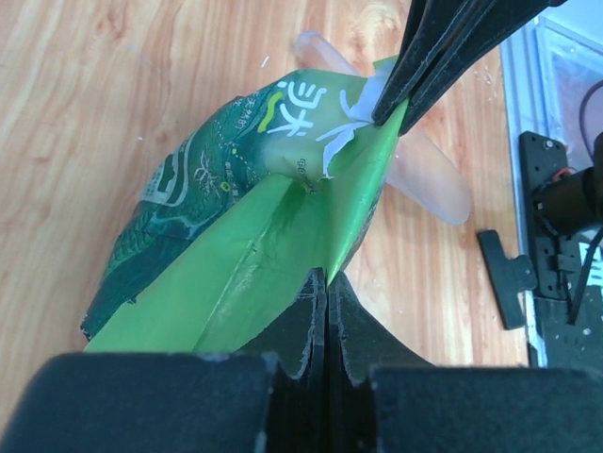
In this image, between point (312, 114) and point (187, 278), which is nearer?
point (187, 278)

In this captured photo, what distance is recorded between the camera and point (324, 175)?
17.1cm

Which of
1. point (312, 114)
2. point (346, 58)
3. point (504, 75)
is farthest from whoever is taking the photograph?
point (504, 75)

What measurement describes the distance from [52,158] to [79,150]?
18 mm

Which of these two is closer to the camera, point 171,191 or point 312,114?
point 312,114

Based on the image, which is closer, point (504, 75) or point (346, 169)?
point (346, 169)

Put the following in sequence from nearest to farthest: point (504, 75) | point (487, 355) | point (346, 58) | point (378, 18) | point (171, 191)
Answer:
point (171, 191) < point (487, 355) < point (346, 58) < point (378, 18) < point (504, 75)

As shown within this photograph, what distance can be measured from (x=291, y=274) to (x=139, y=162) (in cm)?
20.9

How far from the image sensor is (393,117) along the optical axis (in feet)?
0.516

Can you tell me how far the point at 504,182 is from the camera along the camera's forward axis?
449 mm

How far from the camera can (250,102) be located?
0.680 ft

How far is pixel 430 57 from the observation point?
0.142m

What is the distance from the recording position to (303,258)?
0.542 ft

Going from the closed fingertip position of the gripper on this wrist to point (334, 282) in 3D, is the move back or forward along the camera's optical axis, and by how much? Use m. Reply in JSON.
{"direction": "back", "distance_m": 0.021}

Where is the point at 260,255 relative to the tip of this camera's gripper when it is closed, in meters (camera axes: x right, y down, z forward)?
(-0.026, -0.007, 0.021)

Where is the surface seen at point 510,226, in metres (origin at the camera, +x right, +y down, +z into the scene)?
(0.230, 0.000, 0.432)

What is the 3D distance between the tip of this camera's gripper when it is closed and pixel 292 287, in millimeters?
18

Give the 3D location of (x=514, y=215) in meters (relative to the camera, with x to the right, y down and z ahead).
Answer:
(0.239, -0.012, 0.439)

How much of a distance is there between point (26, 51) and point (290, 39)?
0.220 metres

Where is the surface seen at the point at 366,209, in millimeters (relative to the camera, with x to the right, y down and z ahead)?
(22, -6, 140)

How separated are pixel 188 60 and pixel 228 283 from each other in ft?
0.875

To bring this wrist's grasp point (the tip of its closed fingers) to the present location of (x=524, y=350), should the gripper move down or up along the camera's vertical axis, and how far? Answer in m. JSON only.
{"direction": "down", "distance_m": 0.106}

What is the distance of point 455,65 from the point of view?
5.50 inches

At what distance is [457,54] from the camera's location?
137 mm

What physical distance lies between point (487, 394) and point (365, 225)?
0.119m

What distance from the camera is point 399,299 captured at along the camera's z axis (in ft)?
1.187

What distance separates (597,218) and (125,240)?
419 mm
